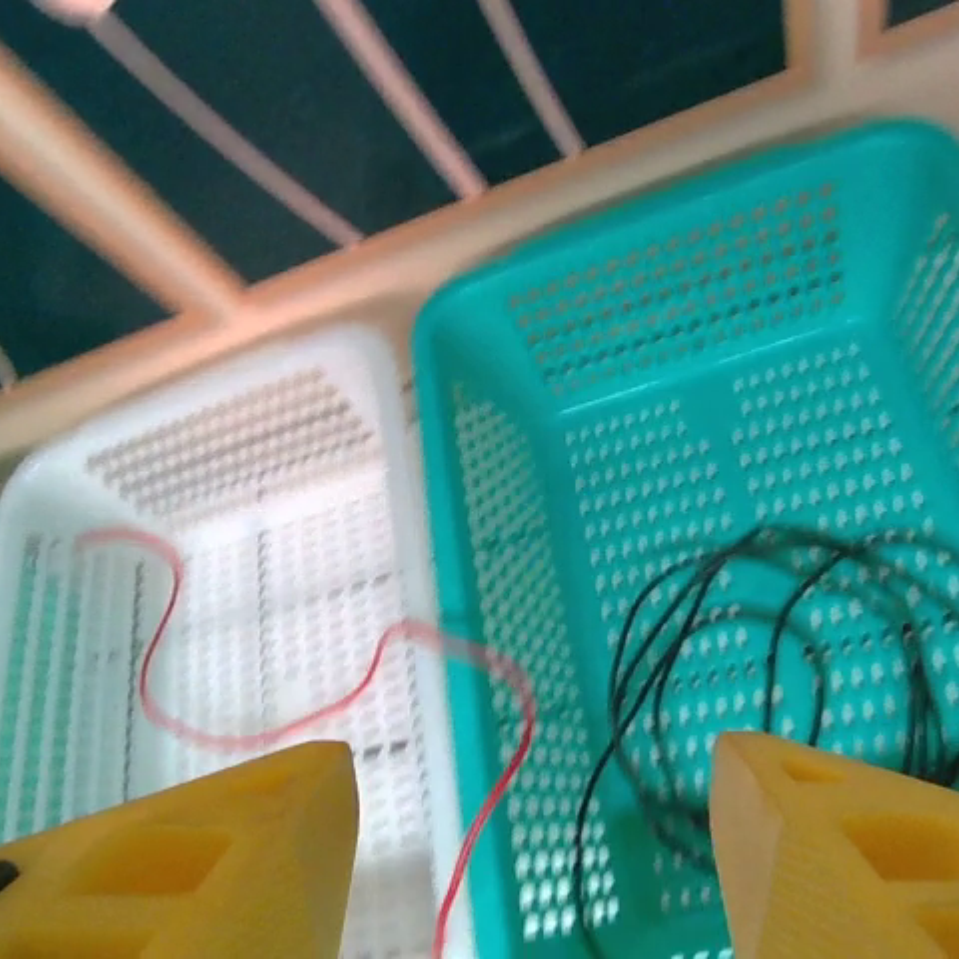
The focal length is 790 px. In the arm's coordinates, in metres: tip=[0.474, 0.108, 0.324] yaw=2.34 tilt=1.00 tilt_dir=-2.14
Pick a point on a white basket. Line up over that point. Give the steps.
White basket: at (214, 460)
Where the gripper would land: (763, 871)
Error right in the image ≈ -0.282 m
Error up in the image ≈ 0.232 m
Image right, in the arm's axes = (cos(yaw), sin(yaw)) = (cos(2.34), sin(2.34)) = (-0.696, 0.718)
Image up, in the arm's axes = (-sin(yaw), cos(yaw)) = (-0.718, -0.696)
Move = error right · image right + error up · image up = -0.282 · (-0.696, 0.718) + 0.232 · (-0.718, -0.696) = (0.030, -0.364) m
New position = tip + move = (0.474, 0.108) + (0.030, -0.364) = (0.504, -0.256) m
Distance to move = √(0.030² + (-0.364)²) = 0.365 m
Already lined up (within 0.02 m)? 0.365 ≥ 0.02, so no
